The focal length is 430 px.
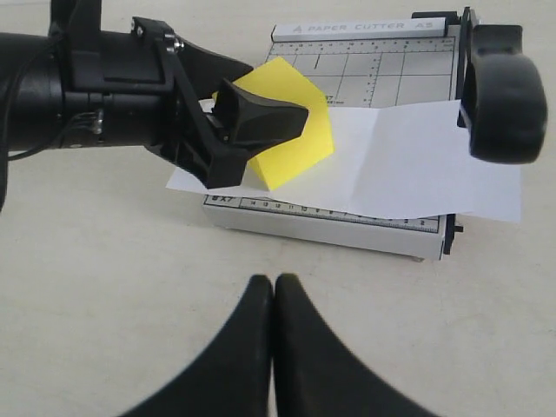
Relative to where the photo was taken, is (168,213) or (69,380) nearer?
(69,380)

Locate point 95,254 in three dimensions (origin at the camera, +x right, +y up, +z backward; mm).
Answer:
(-156, -61, -378)

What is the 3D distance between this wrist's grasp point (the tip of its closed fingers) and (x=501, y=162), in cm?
7.6

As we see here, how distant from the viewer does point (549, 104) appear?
1.176ft

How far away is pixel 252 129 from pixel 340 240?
11.7cm

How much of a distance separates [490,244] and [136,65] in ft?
0.840

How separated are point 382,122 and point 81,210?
0.290 metres

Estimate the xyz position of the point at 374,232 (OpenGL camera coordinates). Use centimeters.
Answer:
(6.9, -3.2, -29.1)

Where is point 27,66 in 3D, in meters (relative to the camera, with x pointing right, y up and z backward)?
(-0.112, 0.054, -0.197)

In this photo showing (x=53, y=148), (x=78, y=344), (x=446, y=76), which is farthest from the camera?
(x=446, y=76)

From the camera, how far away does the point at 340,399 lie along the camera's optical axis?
0.209ft

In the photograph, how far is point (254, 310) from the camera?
0.094 m

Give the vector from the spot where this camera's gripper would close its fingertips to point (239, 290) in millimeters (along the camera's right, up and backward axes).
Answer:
(-26, -46, -203)

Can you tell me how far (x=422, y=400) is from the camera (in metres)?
0.254

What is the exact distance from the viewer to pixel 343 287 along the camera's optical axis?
1.003ft

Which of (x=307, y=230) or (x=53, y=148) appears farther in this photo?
(x=307, y=230)

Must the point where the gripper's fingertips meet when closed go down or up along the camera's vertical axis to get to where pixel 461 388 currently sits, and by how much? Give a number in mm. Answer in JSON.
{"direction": "down", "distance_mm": 85}

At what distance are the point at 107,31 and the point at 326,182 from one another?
0.173 meters

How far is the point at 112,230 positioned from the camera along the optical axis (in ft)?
1.276

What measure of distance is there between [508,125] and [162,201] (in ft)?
1.072

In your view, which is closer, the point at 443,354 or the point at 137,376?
the point at 443,354

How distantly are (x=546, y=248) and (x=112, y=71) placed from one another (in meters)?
0.291

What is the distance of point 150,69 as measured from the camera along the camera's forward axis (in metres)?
0.231

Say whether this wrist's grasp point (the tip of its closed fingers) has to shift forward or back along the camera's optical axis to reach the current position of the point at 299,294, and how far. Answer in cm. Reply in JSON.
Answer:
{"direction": "back", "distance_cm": 1.8}

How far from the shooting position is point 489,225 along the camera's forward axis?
30.9 centimetres

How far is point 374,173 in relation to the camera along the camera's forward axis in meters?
0.310

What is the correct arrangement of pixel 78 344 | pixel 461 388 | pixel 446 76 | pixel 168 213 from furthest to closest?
pixel 168 213, pixel 446 76, pixel 78 344, pixel 461 388
